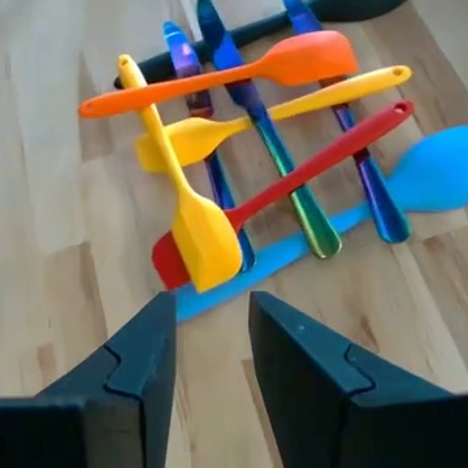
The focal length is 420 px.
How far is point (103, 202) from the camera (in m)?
0.346
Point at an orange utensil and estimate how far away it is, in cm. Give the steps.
Position in the image: (310, 57)
Opposite edges: (82, 103), (351, 49)
Span in the image = √((351 - 82)² + (103 - 49)²) = 274 px
Real span ≈ 20.4 cm
Distance from the camera = focal length × real span / span in the image = 420 × 20.4 / 274 = 31.3 cm
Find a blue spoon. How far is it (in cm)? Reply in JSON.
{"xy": [454, 167], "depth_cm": 28.9}
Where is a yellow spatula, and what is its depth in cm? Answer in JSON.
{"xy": [198, 134], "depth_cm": 31.7}
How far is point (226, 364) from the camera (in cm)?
28.8
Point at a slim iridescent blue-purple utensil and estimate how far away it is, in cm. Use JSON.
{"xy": [391, 221], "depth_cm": 27.9}
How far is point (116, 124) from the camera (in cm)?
36.7
